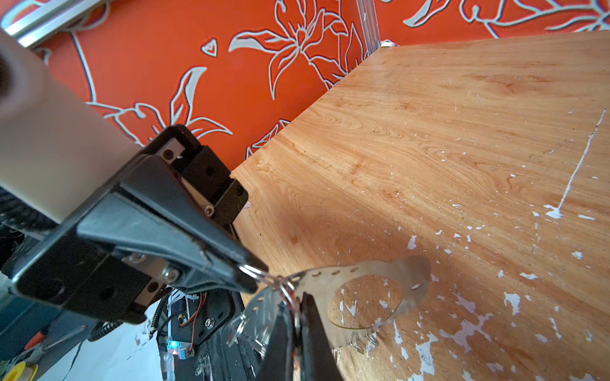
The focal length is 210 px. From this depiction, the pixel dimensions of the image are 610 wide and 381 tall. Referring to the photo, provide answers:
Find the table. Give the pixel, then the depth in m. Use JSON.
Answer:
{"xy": [462, 116], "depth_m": 0.369}

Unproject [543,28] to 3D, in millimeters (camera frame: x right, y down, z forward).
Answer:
(489, -293, 424)

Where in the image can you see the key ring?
(412, 274)

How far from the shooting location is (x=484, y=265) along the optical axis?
0.23 meters

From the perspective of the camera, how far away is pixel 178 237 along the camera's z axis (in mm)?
83

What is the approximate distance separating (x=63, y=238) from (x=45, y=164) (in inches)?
1.40

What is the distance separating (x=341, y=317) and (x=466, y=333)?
0.12m

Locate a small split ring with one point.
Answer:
(284, 286)

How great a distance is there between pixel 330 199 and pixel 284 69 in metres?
0.45

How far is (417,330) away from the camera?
0.22m

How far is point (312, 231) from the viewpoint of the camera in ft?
1.16

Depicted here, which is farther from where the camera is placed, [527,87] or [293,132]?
[293,132]

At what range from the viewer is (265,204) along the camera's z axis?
0.46 meters

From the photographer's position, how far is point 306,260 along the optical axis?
1.065 ft

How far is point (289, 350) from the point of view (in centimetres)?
6.7

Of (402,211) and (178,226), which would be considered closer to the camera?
(178,226)

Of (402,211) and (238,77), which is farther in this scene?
(238,77)

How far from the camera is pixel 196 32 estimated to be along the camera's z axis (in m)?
0.51

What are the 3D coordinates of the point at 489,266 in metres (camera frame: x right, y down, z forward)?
(0.200, 0.078, 0.223)

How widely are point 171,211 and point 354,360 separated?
23.7cm
